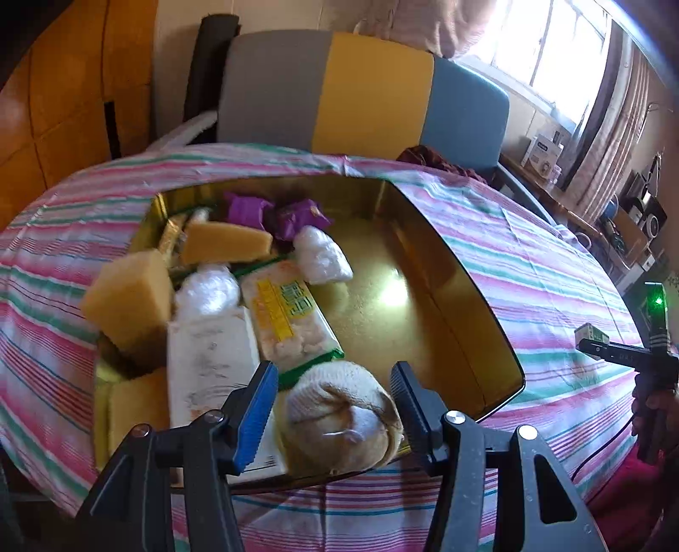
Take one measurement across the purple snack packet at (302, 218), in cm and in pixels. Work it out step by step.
Physical size: about 4.7 cm
Opposite edges: (277, 227), (321, 212)
Size in pixels = sqrt((321 - 277)^2 + (227 - 212)^2) = 46 px
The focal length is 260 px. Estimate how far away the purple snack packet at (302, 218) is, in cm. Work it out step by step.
Depth = focal length * physical size / size in pixels = 260 * 4.7 / 46 = 26.6 cm
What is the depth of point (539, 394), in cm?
19.6
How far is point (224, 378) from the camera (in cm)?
12.0
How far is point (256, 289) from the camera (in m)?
0.200
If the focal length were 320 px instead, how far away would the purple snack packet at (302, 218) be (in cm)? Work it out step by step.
Depth = focal length * physical size / size in pixels = 320 * 4.7 / 46 = 32.7 cm
